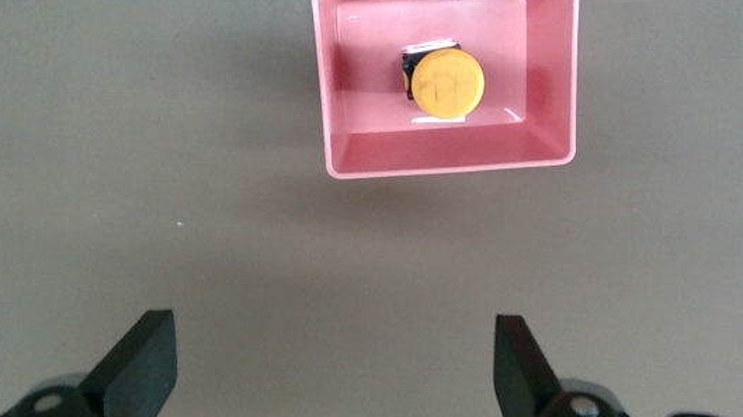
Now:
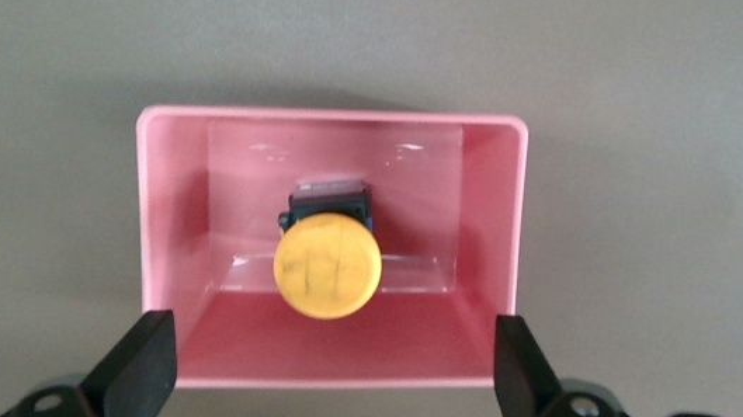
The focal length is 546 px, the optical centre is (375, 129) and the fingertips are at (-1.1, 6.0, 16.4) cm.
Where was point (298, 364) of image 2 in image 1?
[426, 160]
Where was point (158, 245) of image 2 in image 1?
[328, 85]
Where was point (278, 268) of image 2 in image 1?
[416, 87]
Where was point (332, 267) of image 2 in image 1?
[452, 83]
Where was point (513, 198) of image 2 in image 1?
[570, 37]
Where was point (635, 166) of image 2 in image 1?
[661, 15]
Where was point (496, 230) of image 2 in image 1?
[558, 64]
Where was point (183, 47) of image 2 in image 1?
out of view
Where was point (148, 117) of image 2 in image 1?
out of view
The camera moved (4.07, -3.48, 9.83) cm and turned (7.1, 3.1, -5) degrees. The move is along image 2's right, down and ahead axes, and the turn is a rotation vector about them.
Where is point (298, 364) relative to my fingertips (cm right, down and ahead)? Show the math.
Same point in image 1: (426, 160)
Lens distortion: small
Corrected for the turn = (426, 160) rotated by (-7.1, -3.1, 5) degrees = (391, 232)
Disparity in y = 232 − 364 = -132 px
Pixels from centre = 232 − 129 = 103 px
Depth = (focal length × move down − pixels from centre × move ahead) / disparity = (546 × (-3.48) − 103 × 9.83) / (-132) = (-1900.08 − 1012.49) / (-132) = -2912.57 / (-132) = 22.1 cm
Right of the camera = (x − centre x) × depth / focal length = (298 − 375) × 22.1 / 546 = -3.1 cm
Down from the camera = (y − centre y) × depth / focal length = (364 − 129) × 22.1 / 546 = 9.5 cm
From the fingertips = (right, down, depth) − fingertips = (-3.1, 9.5, 22.1) − (-1.1, 6.0, 16.4) = (-2.0, 3.5, 5.7) cm
Would closing now pinch that exact spot? no
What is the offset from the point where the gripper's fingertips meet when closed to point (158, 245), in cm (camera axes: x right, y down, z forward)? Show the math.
Same point in image 1: (328, 85)
Lens distortion: small
Corrected for the turn = (328, 85) rotated by (-7.1, -3.1, 5) degrees = (299, 147)
Disparity in x = 299 − 158 = 141 px
Pixels from centre = 299 − 375 = -76 px
Depth = (focal length × move right − pixels from centre × move ahead) / disparity = (546 × 4.07 − (-76) × 9.83) / 141 = (2222.22 − (-747.08)) / 141 = 2969.3 / 141 = 21.1 cm
Right of the camera = (x − centre x) × depth / focal length = (158 − 375) × 21.1 / 546 = -8.4 cm
Down from the camera = (y − centre y) × depth / focal length = (245 − 129) × 21.1 / 546 = 4.5 cm
From the fingertips = (right, down, depth) − fingertips = (-8.4, 4.5, 21.1) − (-1.1, 6.0, 16.4) = (-7.3, -1.5, 4.7) cm
Would closing now pinch that exact spot? no
